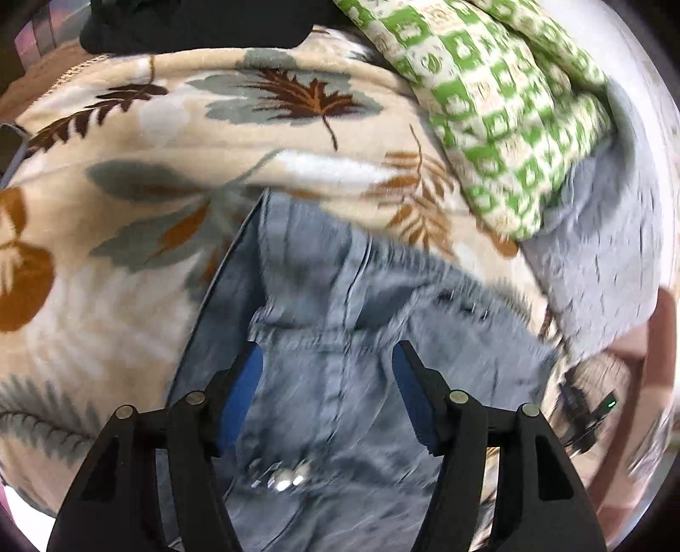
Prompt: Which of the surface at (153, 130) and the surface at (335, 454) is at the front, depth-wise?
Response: surface at (153, 130)

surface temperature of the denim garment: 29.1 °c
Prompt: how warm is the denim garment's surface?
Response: 29.1 °c

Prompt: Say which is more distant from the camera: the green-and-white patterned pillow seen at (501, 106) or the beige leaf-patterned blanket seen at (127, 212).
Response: green-and-white patterned pillow

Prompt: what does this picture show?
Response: a black two-fingered gripper with blue pads held over a piece of blue-grey denim clothing on a soft patterned blanket.

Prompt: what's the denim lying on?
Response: a beige blanket with a leaf pattern

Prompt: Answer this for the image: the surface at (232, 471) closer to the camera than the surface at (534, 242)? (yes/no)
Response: Yes.

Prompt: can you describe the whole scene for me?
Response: a wide-angle view looks down past two black gripper fingers at a denim garment spread over a beige blanket with brown and grey-green leaves. a bunched green-and-white patterned fabric and a light grey cloth are at the upper right, and something black sits along the top edge.

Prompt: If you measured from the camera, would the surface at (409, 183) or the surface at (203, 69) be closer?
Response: surface at (203, 69)

